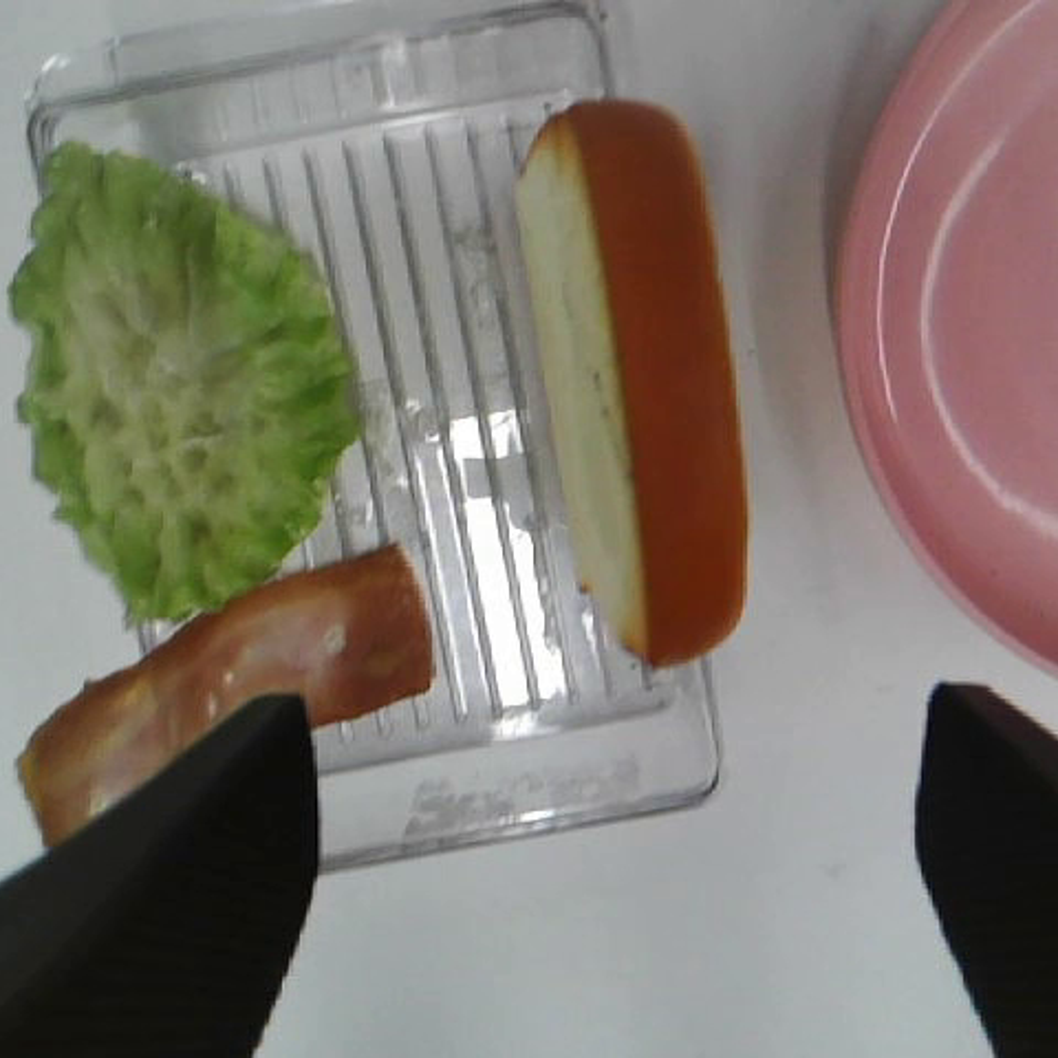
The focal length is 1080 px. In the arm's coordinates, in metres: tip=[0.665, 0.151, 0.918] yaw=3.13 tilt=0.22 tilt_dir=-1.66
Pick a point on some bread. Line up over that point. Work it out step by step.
Bread: pixel (651, 375)
Where the gripper would land: (598, 605)
Offset right in the image ~ 0.008 m
Offset up in the image ~ 0.041 m
Image right, in the arm's axes = (cos(yaw), sin(yaw)) = (cos(3.13), sin(3.13)) = (-1.000, 0.012)
Image up, in the arm's axes = (-sin(yaw), cos(yaw)) = (-0.012, -1.000)
Move = offset right * image right + offset up * image up = 0.008 * (-1.000, 0.012) + 0.041 * (-0.012, -1.000) = (-0.008, -0.041) m
Target = tip + move = (0.665, 0.151) + (-0.008, -0.041) = (0.657, 0.110) m
Length of the move = sqrt((-0.008)**2 + (-0.041)**2) = 0.042 m
Lined up before moving (within 0.02 m)? 0.042 >= 0.02, so no
